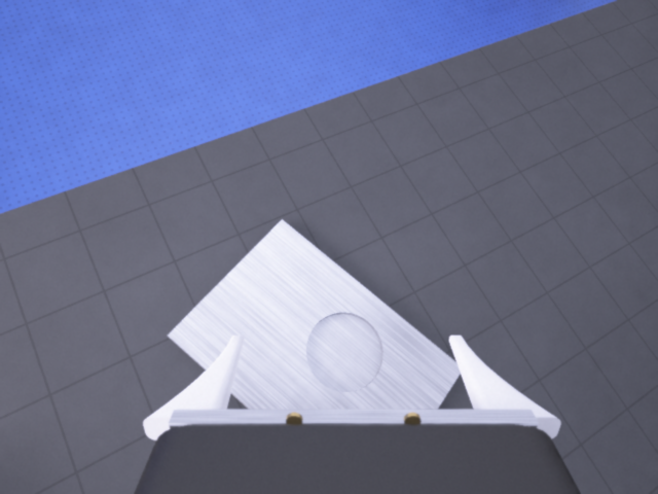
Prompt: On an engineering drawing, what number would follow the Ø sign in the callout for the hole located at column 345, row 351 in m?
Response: 0.04

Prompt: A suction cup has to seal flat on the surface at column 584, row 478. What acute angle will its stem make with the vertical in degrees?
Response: 0

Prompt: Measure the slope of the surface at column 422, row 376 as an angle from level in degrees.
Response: 0

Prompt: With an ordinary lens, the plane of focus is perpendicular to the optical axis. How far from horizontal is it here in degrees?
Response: 23

